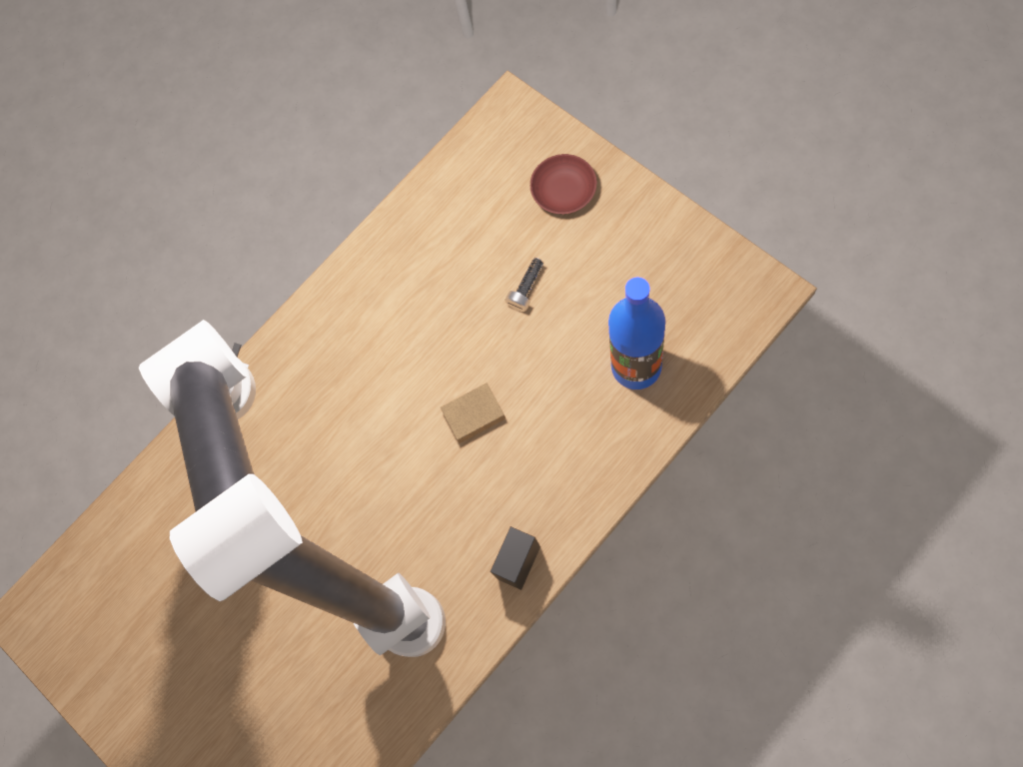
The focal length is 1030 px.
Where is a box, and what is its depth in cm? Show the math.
Position in the image: (515, 558)
Opposite edges: (504, 582), (527, 533)
Size in pixels = √((527 − 504)² + (582 − 533)²) = 54 px
Physical size ≈ 7.2 cm
Distance from the camera = focal length × physical size / size in pixels = 1030 × 7.2 / 54 = 137.3 cm
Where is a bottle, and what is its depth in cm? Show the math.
Position in the image: (636, 337)
Opposite edges: (609, 333), (663, 333)
Size in pixels = 663 − 609 = 54 px
Physical size ≈ 7.1 cm
Distance from the camera = focal length × physical size / size in pixels = 1030 × 7.1 / 54 = 135.4 cm
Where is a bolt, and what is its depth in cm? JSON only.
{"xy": [524, 287], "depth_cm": 157.9}
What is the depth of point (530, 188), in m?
1.632
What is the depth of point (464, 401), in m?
1.539
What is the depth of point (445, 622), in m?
1.459
